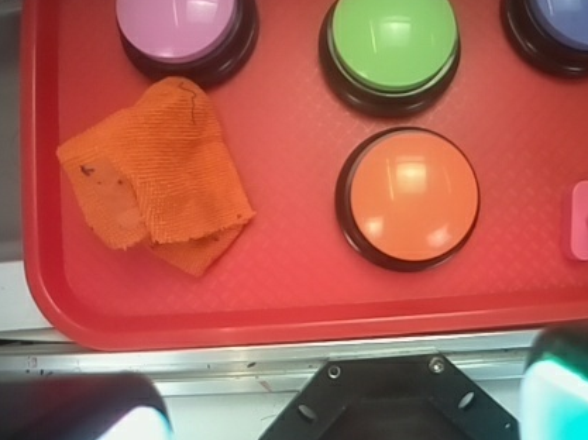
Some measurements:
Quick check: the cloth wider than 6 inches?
no
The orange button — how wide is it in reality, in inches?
3.1
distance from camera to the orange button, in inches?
10.2
